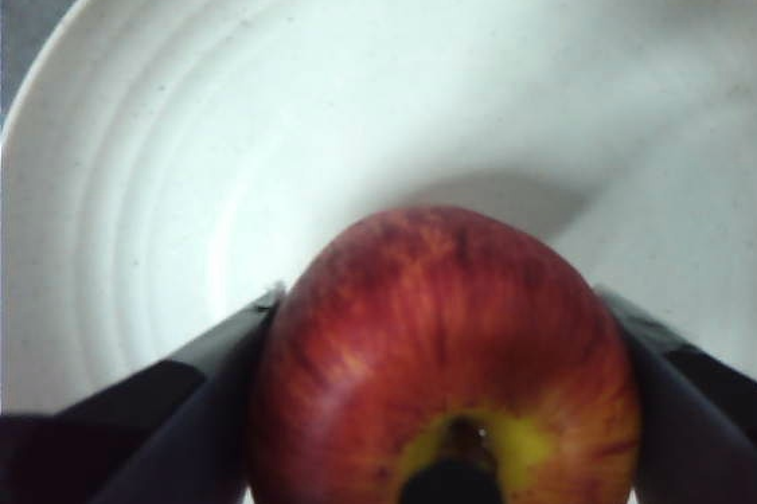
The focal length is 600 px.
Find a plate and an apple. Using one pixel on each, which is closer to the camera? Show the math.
Plate: at (547, 49), depth ≈ 13.5 cm
Apple: at (437, 336), depth ≈ 8.4 cm
Depths: 8.4 < 13.5
Answer: apple
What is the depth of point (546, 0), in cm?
13.0
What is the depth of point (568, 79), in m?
0.137
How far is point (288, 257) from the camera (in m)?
0.148
